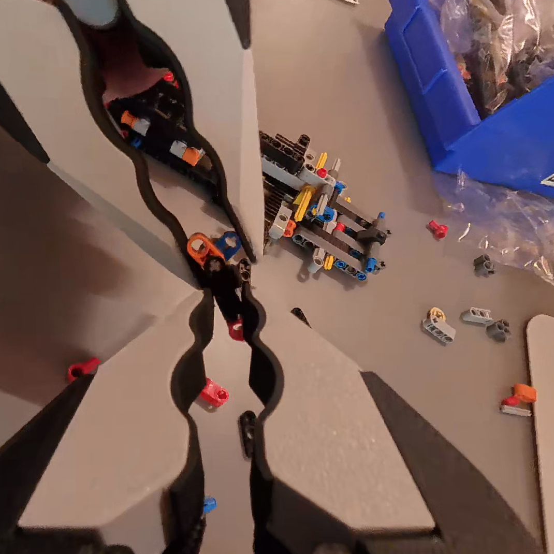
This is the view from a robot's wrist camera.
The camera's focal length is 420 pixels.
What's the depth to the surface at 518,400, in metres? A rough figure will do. 0.29 m.
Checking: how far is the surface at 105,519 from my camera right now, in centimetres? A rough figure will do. 6 cm.
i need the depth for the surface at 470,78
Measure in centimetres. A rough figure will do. 41 cm.
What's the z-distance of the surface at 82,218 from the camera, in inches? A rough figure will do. 9 in.
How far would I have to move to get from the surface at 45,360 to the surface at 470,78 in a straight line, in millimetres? 407 mm.
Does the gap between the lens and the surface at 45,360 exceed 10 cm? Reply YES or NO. YES.
